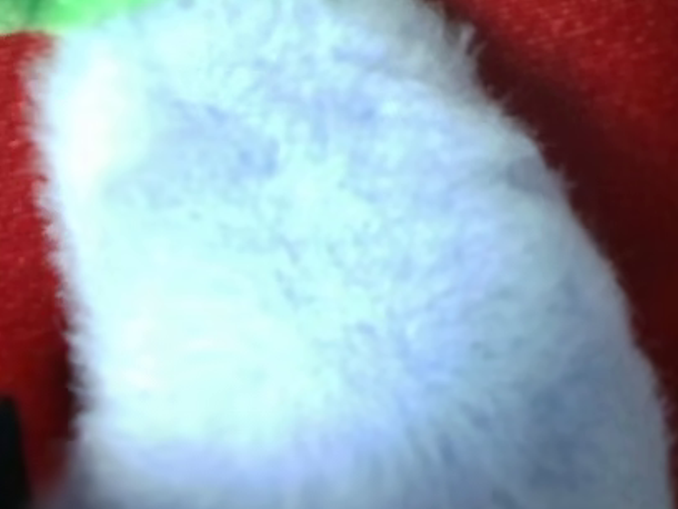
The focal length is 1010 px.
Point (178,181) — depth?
9.9 centimetres.
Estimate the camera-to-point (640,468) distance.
9.8 centimetres.
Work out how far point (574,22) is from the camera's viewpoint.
12.9 centimetres.
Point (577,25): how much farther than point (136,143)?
2.7 centimetres.
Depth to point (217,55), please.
10.2 centimetres.
